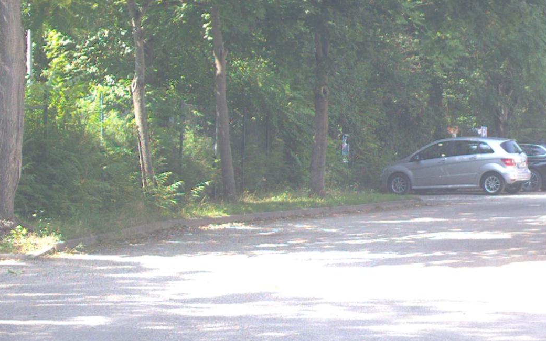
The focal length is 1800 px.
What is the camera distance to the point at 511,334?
580 inches

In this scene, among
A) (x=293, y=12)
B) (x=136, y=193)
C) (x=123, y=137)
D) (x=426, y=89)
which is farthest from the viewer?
(x=426, y=89)

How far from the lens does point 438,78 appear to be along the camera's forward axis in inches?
1964

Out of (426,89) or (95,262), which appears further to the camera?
(426,89)

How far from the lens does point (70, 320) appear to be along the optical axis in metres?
15.6

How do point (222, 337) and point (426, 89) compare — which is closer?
point (222, 337)

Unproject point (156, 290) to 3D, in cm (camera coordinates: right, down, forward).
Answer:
(-120, 123, 1852)

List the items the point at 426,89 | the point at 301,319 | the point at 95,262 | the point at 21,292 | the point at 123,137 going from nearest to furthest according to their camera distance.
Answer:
the point at 301,319 → the point at 21,292 → the point at 95,262 → the point at 123,137 → the point at 426,89

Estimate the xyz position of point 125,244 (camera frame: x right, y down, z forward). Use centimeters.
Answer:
(-200, 100, 2448)

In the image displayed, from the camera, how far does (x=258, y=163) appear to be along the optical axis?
40.3 metres

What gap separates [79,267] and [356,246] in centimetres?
483

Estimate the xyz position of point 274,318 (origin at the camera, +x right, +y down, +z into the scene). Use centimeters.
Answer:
(1, 131, 1597)

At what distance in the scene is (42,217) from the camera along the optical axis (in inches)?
941

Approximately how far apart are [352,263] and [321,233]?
5342 mm

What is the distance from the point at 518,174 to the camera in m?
48.8

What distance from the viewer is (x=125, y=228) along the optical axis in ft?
84.2

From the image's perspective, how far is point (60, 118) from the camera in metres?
26.1

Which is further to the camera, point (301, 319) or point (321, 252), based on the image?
point (321, 252)

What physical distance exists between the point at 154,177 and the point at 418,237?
4532 millimetres

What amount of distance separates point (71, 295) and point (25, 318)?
2.21 metres

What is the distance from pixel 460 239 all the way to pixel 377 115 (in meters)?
26.0

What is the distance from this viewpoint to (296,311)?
16.5 meters

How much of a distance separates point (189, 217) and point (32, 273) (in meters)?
8.47
